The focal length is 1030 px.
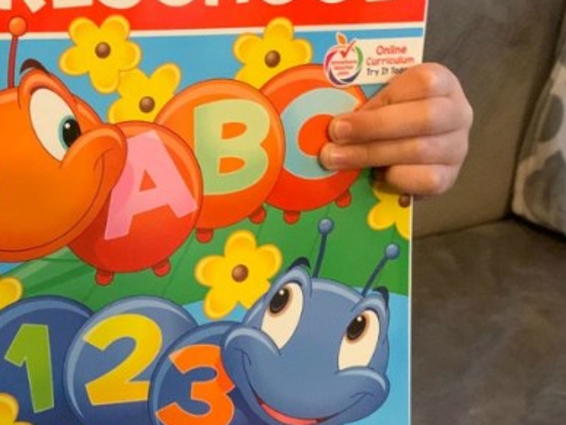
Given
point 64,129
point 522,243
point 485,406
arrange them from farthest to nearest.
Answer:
point 522,243, point 485,406, point 64,129

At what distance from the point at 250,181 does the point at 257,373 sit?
0.36 ft

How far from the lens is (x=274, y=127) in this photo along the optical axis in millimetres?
566

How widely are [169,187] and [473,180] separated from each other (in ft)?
2.71

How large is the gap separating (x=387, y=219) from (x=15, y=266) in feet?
0.69

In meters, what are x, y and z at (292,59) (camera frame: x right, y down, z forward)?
(0.00, -0.08, 0.56)

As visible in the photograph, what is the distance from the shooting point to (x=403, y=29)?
0.58m

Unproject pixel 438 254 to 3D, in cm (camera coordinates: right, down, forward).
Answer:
(18, 5, 127)

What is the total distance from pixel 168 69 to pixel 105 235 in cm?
10

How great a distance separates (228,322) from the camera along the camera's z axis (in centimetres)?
58

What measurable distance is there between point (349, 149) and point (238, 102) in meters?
0.07

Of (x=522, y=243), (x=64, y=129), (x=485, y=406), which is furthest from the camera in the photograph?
(x=522, y=243)

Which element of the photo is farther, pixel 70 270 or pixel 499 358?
pixel 499 358

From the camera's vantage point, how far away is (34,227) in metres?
0.54

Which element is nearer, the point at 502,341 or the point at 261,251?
the point at 261,251

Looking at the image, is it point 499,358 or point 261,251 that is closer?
point 261,251

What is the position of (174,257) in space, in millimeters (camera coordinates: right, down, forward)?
(-59, 25, 563)

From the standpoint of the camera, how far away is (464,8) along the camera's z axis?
50.6 inches

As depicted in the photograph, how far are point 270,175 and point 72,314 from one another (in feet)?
0.43

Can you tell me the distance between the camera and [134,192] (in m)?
0.55

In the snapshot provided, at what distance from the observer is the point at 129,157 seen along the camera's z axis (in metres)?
0.54

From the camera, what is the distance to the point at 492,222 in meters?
1.36

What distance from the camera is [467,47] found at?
1.29m
